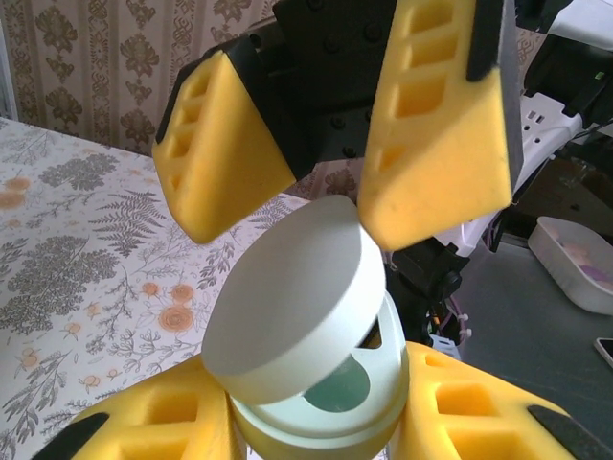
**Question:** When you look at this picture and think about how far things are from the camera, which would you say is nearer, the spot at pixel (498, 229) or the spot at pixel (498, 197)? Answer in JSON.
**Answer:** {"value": "spot at pixel (498, 197)"}

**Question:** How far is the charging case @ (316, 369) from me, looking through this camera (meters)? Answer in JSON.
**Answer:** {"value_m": 0.065}

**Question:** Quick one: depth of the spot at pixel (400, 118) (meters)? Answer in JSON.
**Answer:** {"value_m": 0.079}

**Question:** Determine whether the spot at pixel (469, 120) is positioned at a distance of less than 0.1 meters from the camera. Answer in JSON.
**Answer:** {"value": true}

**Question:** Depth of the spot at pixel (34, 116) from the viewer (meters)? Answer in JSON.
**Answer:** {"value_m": 0.733}

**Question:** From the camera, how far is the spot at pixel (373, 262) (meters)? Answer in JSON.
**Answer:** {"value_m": 0.073}

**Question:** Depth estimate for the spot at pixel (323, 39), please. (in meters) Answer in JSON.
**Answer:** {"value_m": 0.131}

